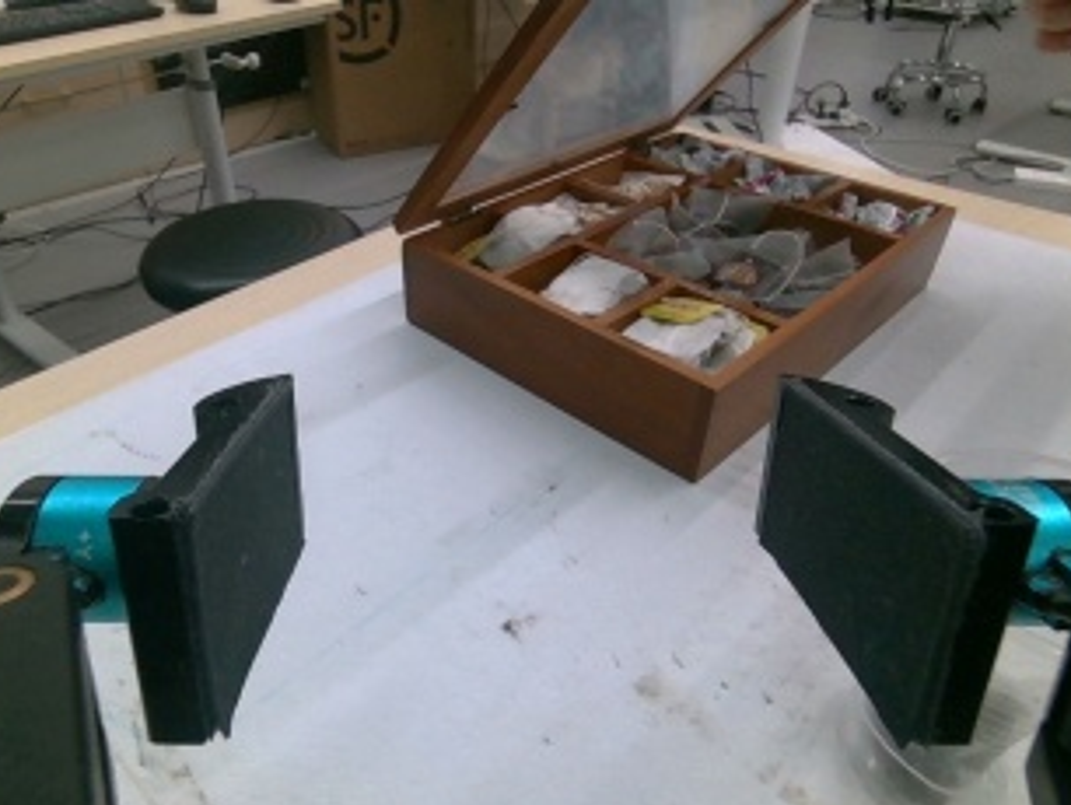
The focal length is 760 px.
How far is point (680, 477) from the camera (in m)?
0.331
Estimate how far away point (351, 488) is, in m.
0.331
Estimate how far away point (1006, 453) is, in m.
0.344
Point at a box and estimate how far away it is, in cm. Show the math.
Position in the image: (610, 64)
Edges: (484, 84), (863, 336)
Size in the image = sqrt((863 - 484)**2 + (336 - 84)**2) = 455 px
True size ~ 23.4 cm
Depth = focal length * true size / size in the image = 760 * 23.4 / 455 = 39.1 cm
